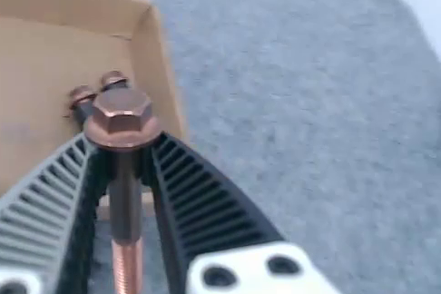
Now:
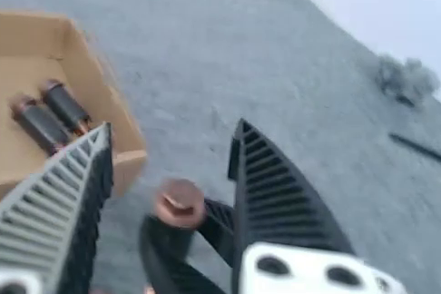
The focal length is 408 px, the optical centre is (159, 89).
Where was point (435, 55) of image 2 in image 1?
out of view
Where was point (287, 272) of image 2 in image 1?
on the gripper
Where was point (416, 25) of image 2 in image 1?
out of view
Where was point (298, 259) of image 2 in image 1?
on the gripper
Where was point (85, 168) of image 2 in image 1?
on the gripper
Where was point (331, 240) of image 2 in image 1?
on the gripper
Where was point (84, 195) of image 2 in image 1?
on the gripper
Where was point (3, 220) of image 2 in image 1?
on the gripper
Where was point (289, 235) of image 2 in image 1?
on the gripper
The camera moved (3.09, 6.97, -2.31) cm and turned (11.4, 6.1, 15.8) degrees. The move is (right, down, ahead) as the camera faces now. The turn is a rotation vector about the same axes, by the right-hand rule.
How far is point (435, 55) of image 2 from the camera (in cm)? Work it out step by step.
Same point in image 1: out of view, so can't triangulate
Depth by eye ~ 61.0 cm
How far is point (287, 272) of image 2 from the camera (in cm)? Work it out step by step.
Same point in image 1: it moves with the camera, so can't triangulate
Depth by eye ~ 7.3 cm
